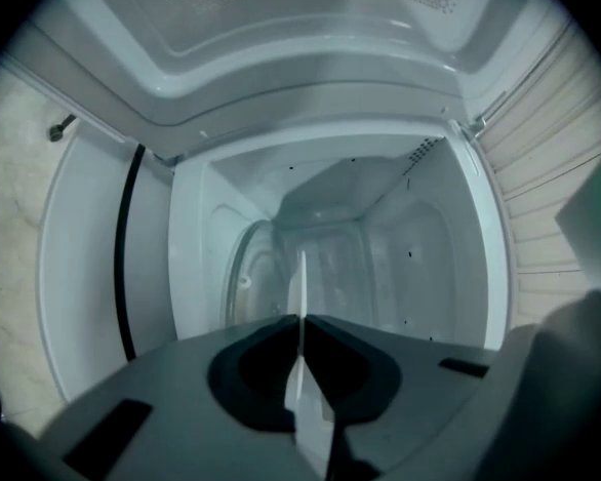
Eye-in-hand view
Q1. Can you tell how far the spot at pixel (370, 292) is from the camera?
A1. About 290 mm.

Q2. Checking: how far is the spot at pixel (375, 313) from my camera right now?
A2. About 281 mm.

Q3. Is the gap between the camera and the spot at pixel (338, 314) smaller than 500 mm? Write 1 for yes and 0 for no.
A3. 1

